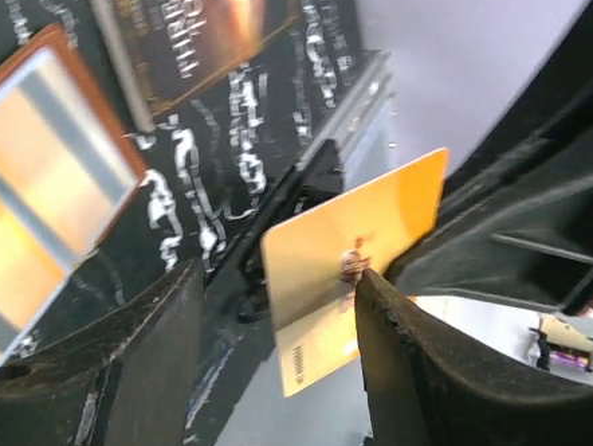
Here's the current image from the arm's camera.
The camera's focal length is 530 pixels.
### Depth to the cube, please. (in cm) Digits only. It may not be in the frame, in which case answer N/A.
N/A

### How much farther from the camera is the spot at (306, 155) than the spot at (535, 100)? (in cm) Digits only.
35.1

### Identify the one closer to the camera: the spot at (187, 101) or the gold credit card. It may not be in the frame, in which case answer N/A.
gold credit card

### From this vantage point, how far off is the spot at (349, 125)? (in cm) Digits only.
60.7

